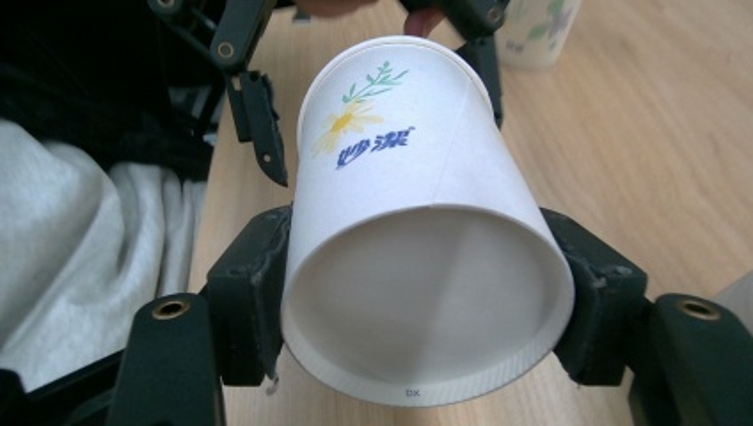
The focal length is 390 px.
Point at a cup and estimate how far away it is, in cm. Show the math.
Pixel: (427, 297)
Edges: (287, 282), (519, 173)
Apparent span = √((519 − 287)² + (282 − 173)²) = 256 px
Actual span ≈ 4.7 cm
Distance = focal length × actual span / apparent span = 390 × 4.7 / 256 = 7.2 cm
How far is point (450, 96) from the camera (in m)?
0.083
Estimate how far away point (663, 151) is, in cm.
25.4
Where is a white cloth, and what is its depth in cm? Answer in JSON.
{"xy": [98, 226], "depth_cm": 24.1}
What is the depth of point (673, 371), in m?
0.054
